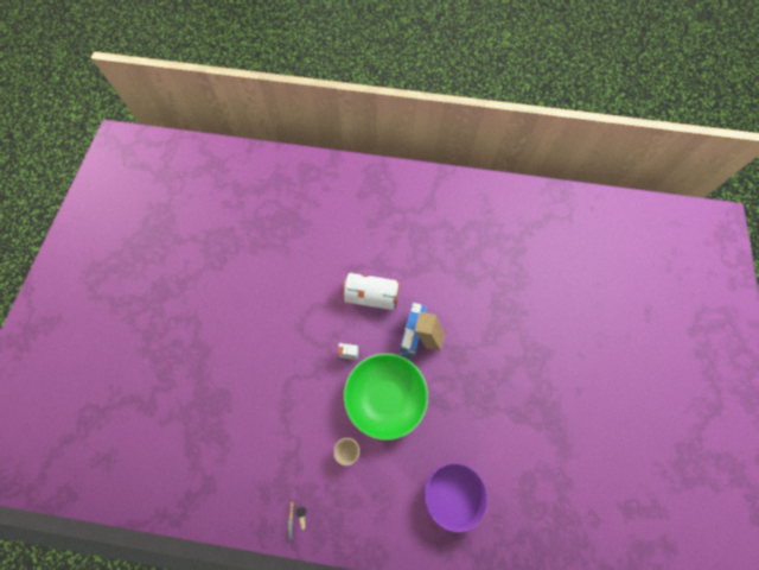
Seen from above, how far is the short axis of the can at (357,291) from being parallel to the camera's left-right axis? approx. 81 degrees
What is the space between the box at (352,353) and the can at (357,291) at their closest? approx. 10.0 centimetres
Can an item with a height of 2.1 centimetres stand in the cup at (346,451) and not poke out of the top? yes
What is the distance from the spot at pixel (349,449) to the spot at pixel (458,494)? approx. 23.5 centimetres
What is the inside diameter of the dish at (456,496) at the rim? approx. 11.5 centimetres
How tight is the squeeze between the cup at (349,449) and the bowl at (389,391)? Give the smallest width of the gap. approx. 2.6 centimetres
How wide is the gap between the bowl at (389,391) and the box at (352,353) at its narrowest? approx. 1.8 centimetres
